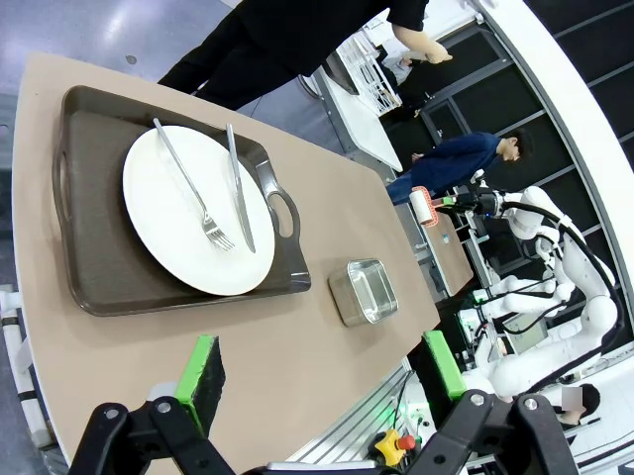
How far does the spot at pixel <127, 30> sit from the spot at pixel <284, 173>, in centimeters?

180.0 centimeters

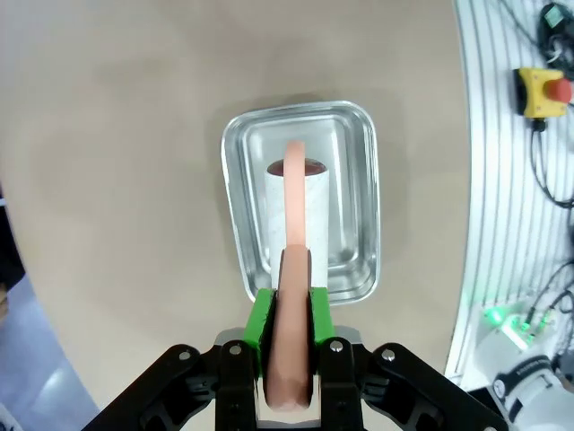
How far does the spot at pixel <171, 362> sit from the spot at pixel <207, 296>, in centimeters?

27.9 centimeters

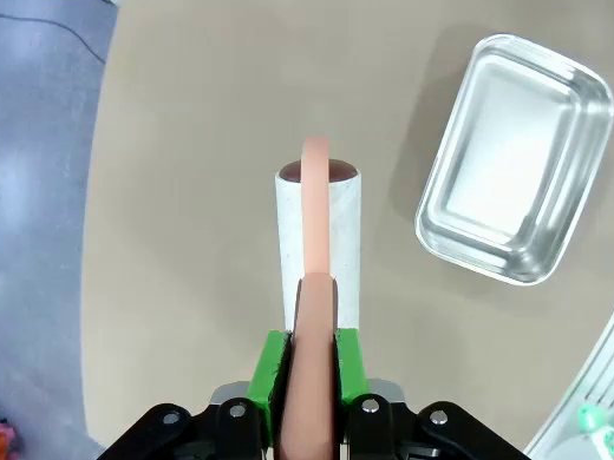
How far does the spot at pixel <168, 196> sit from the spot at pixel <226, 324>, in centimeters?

15.4 centimeters

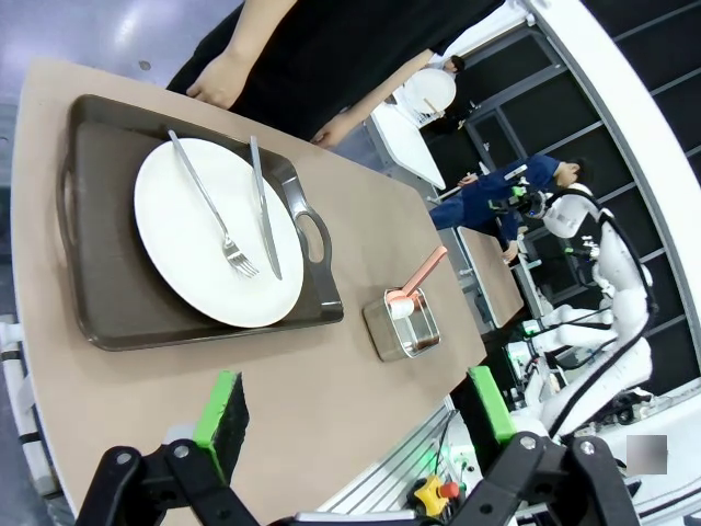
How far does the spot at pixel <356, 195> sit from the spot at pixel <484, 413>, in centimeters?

79.2 centimeters

